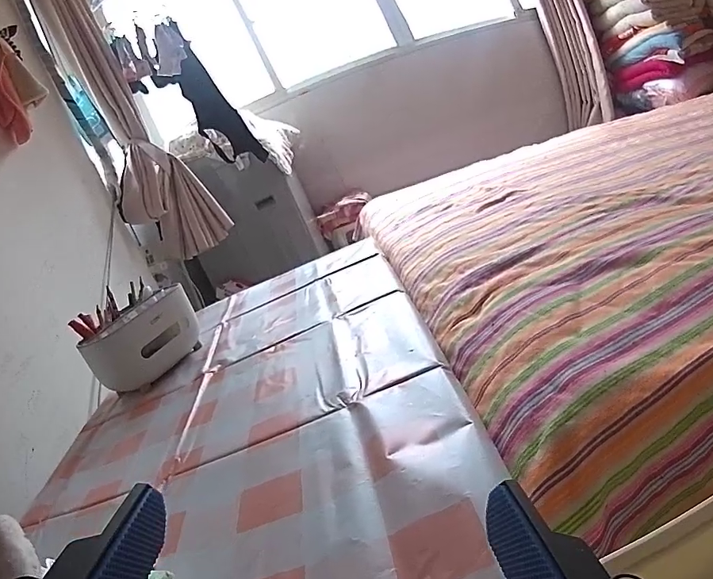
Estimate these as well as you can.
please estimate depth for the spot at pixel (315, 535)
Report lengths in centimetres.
Depth: 29.5 centimetres.
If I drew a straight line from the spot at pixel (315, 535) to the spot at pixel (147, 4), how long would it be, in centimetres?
Approximately 258.8 centimetres.
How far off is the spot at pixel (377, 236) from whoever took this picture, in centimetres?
I'd say 114.4 centimetres.
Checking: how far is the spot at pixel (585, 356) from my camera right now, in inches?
Approximately 13.9 inches.
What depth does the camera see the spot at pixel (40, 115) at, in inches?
That's 50.4 inches.
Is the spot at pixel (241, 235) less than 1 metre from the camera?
no
